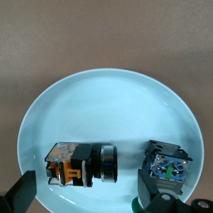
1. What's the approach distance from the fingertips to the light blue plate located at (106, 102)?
1.3 cm
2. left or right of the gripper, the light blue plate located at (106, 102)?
right
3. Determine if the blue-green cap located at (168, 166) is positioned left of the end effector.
no
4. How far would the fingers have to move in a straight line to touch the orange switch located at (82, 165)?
1.6 cm
